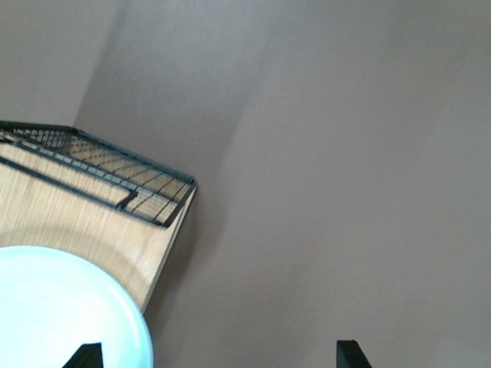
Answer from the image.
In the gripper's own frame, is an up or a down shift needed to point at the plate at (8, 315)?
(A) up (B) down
(B)
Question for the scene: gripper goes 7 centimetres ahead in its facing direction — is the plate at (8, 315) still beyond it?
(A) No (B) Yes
(B)
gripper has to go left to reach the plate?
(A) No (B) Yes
(B)
